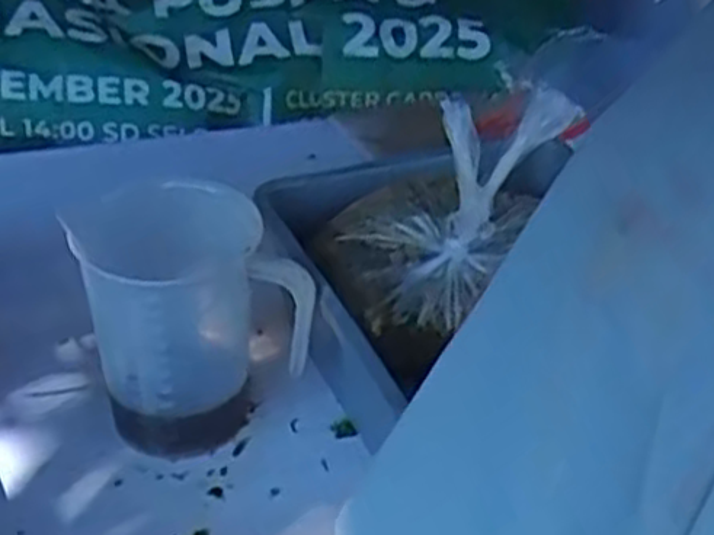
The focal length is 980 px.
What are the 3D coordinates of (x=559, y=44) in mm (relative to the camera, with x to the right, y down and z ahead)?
(161, -177, 778)

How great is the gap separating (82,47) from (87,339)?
53.5 centimetres

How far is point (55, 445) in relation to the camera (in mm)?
656

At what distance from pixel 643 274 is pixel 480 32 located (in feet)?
3.660

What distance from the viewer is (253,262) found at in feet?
1.936

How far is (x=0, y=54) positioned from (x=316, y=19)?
0.388m

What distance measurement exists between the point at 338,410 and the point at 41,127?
61.5 cm

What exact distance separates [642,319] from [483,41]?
1.117m

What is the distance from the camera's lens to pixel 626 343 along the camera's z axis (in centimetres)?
24.9

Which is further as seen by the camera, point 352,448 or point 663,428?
point 352,448

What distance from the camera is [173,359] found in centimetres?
60.2

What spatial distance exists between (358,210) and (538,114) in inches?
5.95

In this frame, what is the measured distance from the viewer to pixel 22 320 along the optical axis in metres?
0.767

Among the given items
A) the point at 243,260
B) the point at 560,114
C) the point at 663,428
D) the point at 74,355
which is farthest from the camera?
the point at 74,355

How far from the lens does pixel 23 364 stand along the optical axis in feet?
2.360

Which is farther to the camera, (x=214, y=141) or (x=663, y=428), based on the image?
(x=214, y=141)

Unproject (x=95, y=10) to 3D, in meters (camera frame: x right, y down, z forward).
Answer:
(-0.320, -0.314, 1.201)

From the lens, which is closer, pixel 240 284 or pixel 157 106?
pixel 240 284

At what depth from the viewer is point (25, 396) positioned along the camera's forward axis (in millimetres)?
692

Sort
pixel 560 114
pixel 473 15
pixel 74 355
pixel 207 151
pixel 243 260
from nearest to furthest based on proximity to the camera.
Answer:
pixel 243 260 → pixel 560 114 → pixel 74 355 → pixel 207 151 → pixel 473 15

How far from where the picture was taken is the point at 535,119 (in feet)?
2.141

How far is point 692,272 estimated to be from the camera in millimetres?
231

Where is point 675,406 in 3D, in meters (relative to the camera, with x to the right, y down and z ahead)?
(0.078, 0.034, 0.238)
